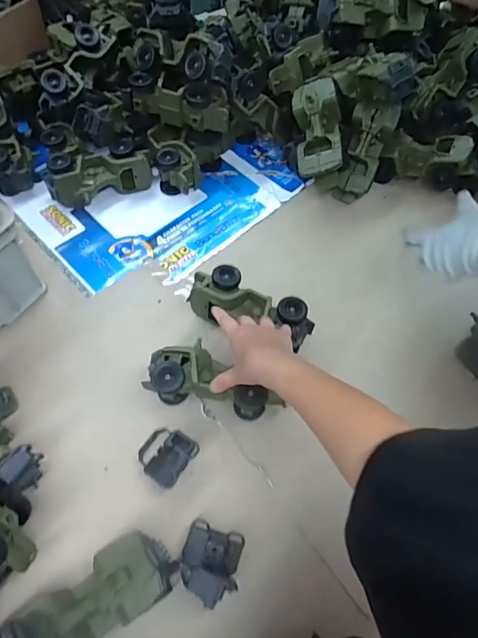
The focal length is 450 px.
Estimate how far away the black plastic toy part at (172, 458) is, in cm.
61.1
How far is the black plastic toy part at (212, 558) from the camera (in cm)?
53.1
